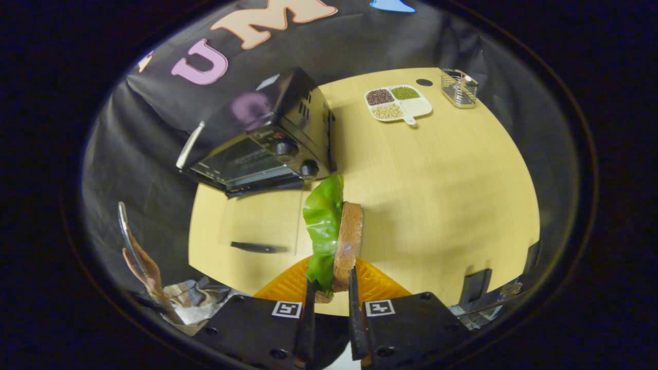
Pick the nearer of the toaster oven seen at (267, 139) and the table seen at (436, 170).
Answer:
The toaster oven.
how far between the toaster oven seen at (267, 139) and the table seen at (436, 170)
I need it in inches.
Answer:
12.2 inches.
Depth of the spot at (294, 106) from the viewer in inches?
Answer:
9.2 inches.
What's the depth to the spot at (211, 181) in inches?
Answer:
15.0 inches.
Of the spot at (364, 285) and the spot at (424, 265), which sits deeper in the scene?
Answer:
The spot at (424, 265).
